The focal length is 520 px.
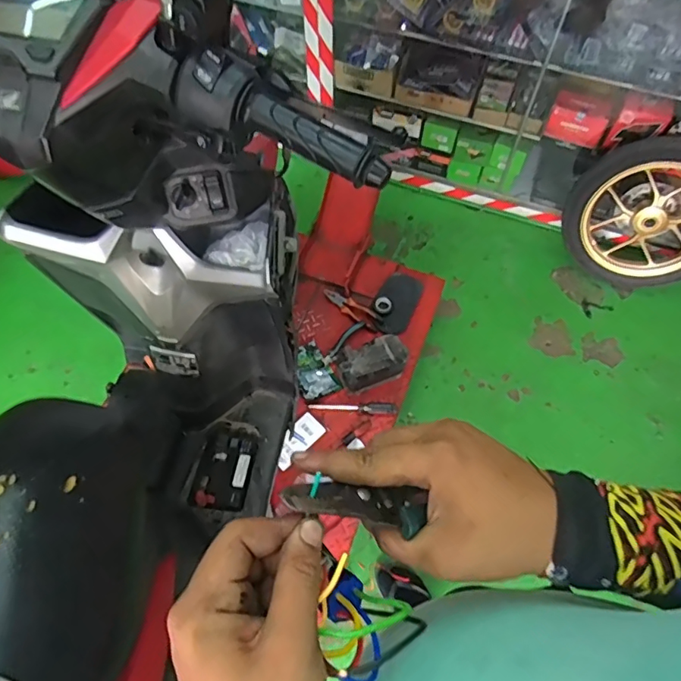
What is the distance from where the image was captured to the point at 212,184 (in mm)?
626

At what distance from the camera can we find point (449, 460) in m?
0.292

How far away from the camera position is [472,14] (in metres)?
1.517

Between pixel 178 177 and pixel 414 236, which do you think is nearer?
pixel 178 177

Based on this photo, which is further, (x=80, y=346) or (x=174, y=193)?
(x=80, y=346)

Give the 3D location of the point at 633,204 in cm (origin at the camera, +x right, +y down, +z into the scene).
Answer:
(92.4, -42.9, 162.6)

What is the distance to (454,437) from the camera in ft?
0.989

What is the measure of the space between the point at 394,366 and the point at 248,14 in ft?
4.378

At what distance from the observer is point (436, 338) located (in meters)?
1.629

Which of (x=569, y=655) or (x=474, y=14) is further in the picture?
(x=474, y=14)

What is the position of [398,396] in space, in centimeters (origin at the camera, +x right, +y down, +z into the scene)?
(15.4, 15.0, 137.0)

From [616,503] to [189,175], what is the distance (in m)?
0.551

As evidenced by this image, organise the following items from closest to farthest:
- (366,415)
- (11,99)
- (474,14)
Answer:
(11,99) < (366,415) < (474,14)

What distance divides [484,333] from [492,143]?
65.1 cm

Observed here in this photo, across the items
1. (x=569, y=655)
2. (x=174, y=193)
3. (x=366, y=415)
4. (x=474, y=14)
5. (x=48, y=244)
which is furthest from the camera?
(x=474, y=14)

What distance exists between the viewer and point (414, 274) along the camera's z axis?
5.168 ft

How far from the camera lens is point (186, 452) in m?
1.019

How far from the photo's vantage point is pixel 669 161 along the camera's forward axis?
1.493 meters

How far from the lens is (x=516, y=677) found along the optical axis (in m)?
0.239

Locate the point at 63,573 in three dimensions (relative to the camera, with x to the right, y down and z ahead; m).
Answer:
(-0.273, 0.230, 0.508)

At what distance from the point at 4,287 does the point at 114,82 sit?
5.242ft

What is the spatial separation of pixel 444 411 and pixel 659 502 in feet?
4.079

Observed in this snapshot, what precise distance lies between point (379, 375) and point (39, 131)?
1026mm
